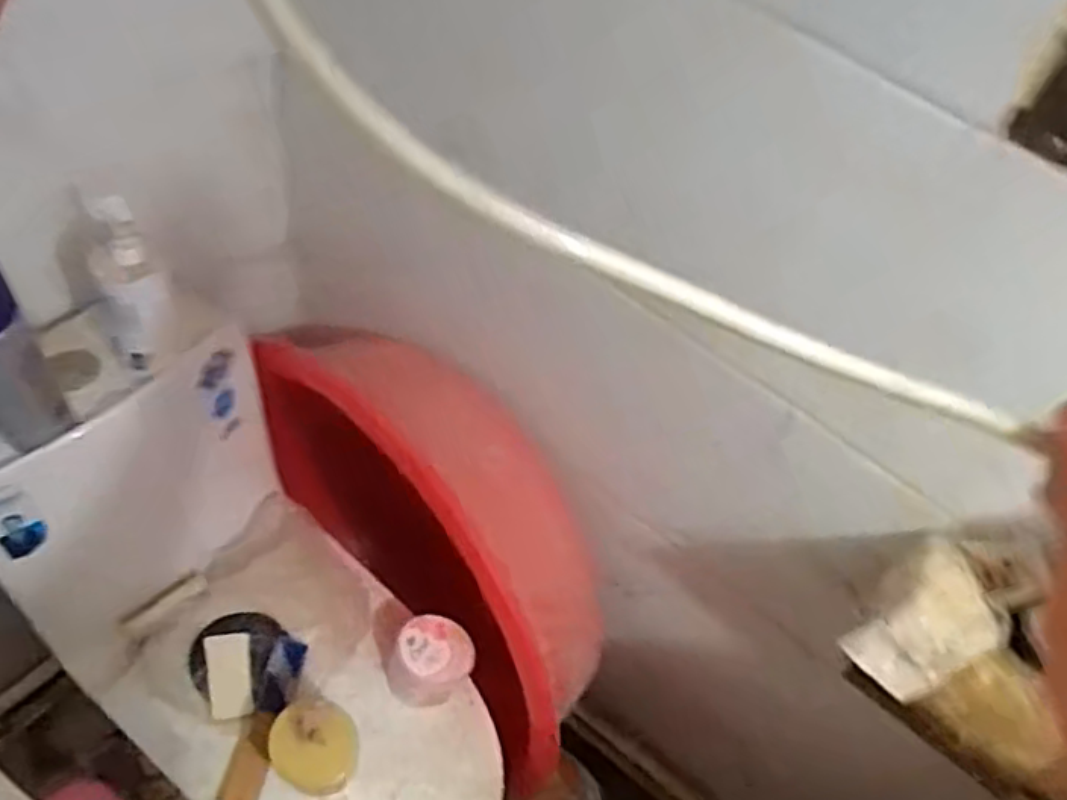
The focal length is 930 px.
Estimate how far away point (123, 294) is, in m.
0.889
